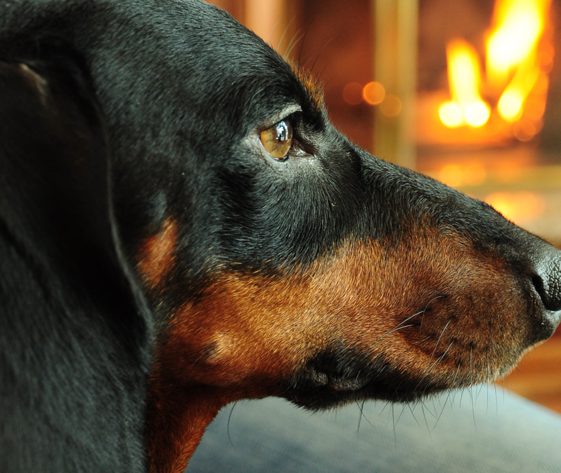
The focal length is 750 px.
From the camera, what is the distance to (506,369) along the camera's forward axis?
866 mm

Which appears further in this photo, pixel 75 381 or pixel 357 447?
pixel 357 447

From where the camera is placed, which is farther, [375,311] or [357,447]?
[357,447]

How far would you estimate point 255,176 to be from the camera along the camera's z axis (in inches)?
30.3

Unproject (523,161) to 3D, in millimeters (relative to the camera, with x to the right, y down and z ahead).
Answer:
(877, -272, 2695)

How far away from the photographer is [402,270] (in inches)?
33.8

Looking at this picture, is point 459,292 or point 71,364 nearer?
point 71,364

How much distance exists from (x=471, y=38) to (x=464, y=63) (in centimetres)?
9

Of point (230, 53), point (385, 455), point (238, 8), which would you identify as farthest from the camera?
point (238, 8)

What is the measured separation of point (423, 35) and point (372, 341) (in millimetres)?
1981

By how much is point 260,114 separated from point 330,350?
267 mm

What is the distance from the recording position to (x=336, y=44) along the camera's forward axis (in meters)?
2.52

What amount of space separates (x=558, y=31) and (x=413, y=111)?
0.60 metres

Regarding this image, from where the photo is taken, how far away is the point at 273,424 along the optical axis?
3.85 feet

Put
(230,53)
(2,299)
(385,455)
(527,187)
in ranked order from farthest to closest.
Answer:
(527,187) > (385,455) > (230,53) > (2,299)

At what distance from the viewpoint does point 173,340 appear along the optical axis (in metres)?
0.77

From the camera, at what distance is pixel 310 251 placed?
2.69ft

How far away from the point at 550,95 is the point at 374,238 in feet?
6.90

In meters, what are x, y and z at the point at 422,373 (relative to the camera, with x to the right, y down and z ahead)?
(0.16, 0.16, 0.86)

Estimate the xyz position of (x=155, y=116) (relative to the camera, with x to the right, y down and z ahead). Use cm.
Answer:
(-12, -11, 70)

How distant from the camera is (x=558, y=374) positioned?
2.55m

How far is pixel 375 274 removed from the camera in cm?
85

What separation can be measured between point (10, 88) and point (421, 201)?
1.61 feet
